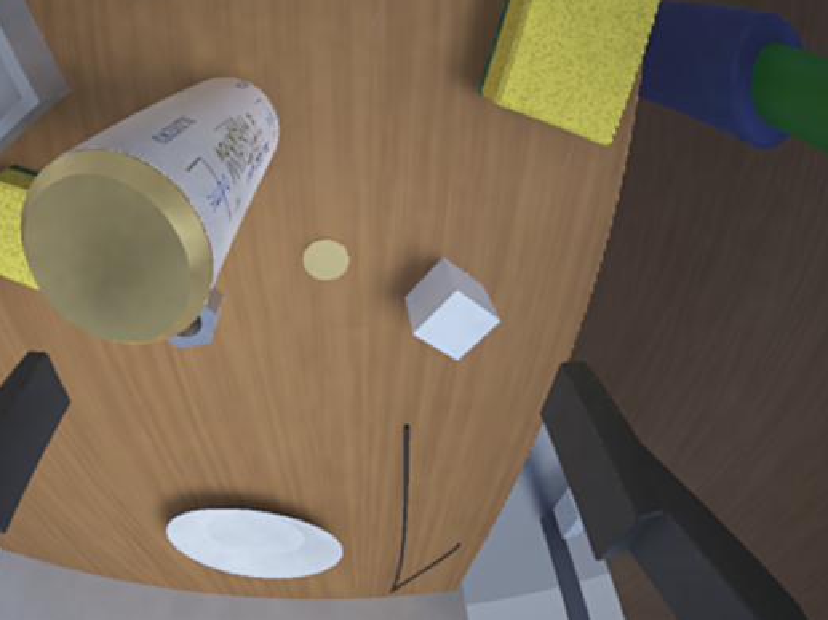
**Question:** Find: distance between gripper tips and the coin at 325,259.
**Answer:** 162 mm from the fingertips.

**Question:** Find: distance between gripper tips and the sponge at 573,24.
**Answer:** 183 mm from the fingertips.

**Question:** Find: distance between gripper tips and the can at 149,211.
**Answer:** 47 mm from the fingertips.

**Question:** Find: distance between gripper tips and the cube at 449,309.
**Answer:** 153 mm from the fingertips.

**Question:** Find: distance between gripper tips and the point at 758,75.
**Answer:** 290 mm from the fingertips.

